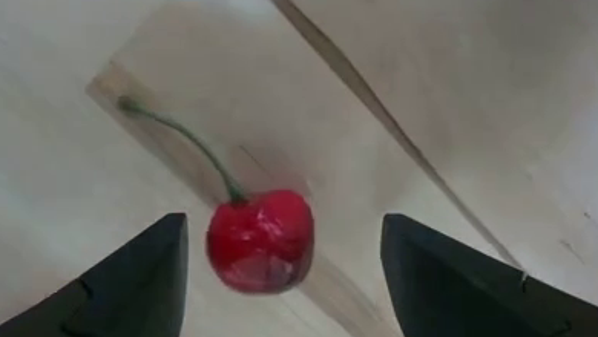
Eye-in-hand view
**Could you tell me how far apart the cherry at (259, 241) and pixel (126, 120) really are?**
~4.1 cm.

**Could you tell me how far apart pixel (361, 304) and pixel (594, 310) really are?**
~6.8 cm.

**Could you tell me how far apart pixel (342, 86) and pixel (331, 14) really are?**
~1.5 cm.

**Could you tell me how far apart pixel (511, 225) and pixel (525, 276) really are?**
~4.2 cm.

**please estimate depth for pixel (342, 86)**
~10.5 cm.

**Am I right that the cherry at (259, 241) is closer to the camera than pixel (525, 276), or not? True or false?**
False.

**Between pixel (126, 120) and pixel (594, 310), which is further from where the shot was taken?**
Pixel (126, 120).

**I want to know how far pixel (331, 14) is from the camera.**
~9.8 cm.

